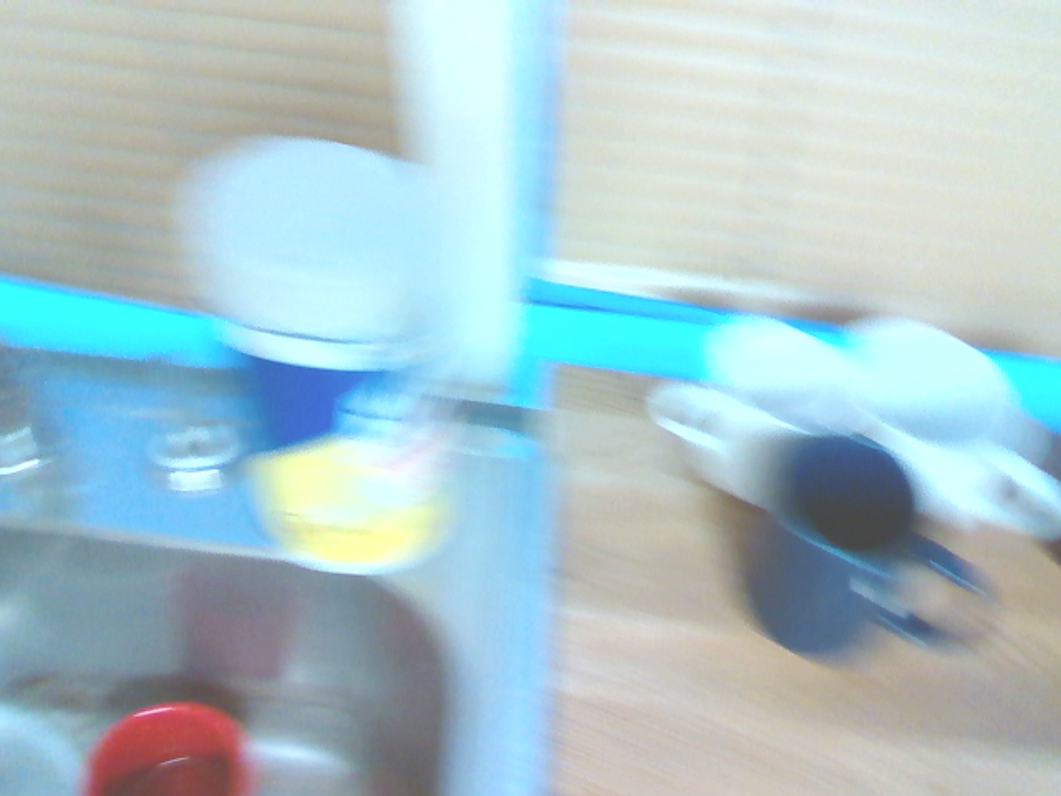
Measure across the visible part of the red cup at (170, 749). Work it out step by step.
Physical span: about 8.2 cm
Opposite edges: (93, 749), (244, 749)
Span in the image = 244 - 93 = 151 px
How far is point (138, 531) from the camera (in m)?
0.542
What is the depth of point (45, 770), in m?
0.593
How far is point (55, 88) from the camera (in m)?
0.650
